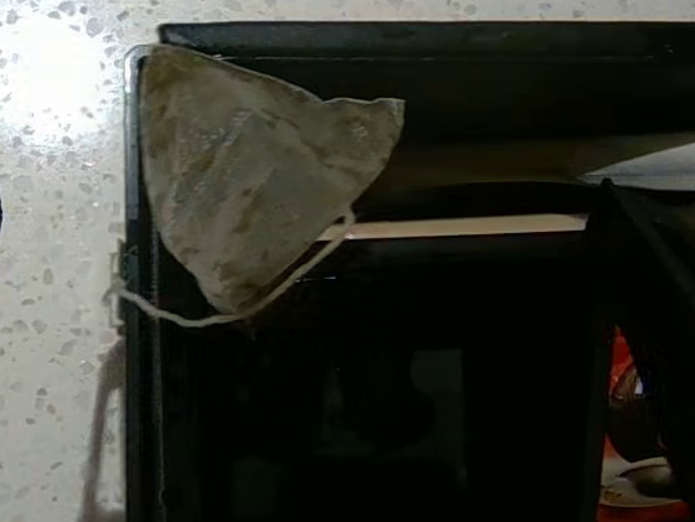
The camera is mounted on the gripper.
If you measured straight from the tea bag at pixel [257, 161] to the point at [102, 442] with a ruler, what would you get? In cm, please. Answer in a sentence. The tea bag at pixel [257, 161] and the point at [102, 442] are 13 centimeters apart.
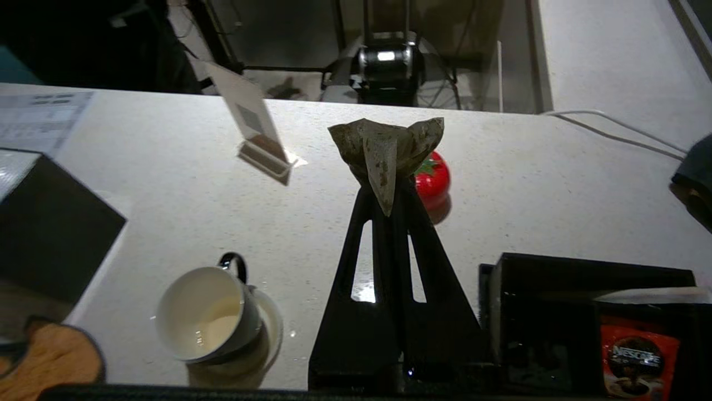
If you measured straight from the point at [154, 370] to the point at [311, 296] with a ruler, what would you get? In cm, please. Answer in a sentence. The point at [154, 370] and the point at [311, 296] are 20 centimeters apart.
